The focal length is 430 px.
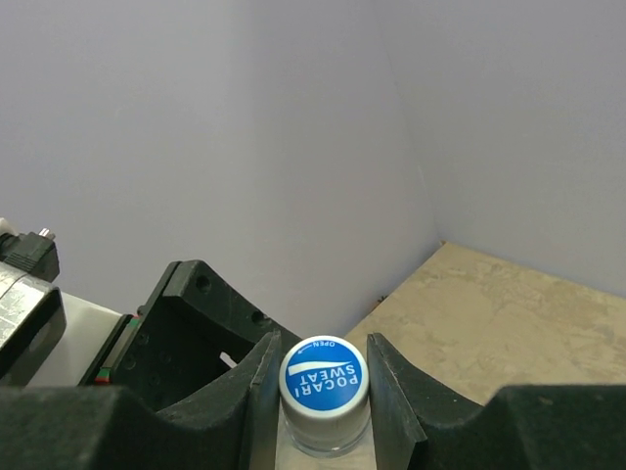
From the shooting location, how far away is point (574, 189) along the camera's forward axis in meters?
0.652

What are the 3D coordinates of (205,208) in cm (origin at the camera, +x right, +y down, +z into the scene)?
(-17.4, -4.4, 70.1)

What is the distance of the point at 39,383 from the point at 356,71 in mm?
741

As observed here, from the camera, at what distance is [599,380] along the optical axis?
1.963ft

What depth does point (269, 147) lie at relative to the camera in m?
0.730

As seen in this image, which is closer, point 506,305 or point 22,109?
point 22,109

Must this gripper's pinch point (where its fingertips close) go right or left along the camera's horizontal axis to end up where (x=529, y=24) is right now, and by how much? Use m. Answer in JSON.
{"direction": "right", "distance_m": 0.294}

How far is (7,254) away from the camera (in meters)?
0.143

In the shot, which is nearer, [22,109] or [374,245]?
[22,109]

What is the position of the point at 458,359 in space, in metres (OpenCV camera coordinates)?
(0.255, 0.218, 0.728)

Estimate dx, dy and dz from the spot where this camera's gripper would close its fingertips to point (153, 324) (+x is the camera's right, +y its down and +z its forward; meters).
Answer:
(-0.072, 0.000, 0.036)

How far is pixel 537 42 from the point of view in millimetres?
574

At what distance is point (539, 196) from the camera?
28.14 inches

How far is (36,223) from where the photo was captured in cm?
58.7

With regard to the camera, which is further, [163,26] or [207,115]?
[207,115]

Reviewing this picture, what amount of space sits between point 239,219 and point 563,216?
0.553 m

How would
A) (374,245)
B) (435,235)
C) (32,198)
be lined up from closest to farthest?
(32,198), (374,245), (435,235)

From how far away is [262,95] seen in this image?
2.306ft

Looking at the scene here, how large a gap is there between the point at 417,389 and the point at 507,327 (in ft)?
2.430

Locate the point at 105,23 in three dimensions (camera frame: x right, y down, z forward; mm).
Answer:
(-274, -279, 571)

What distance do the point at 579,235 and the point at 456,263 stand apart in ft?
0.893

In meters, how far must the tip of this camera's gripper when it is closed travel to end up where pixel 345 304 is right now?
0.767

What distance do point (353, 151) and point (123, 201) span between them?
41.8 centimetres

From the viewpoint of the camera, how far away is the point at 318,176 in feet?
2.603

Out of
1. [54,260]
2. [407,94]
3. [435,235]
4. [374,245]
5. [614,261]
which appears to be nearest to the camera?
[54,260]

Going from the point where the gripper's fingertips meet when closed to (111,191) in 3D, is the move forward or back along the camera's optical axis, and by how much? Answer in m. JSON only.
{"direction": "forward", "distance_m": 0.478}

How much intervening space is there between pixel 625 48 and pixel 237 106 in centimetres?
53.5
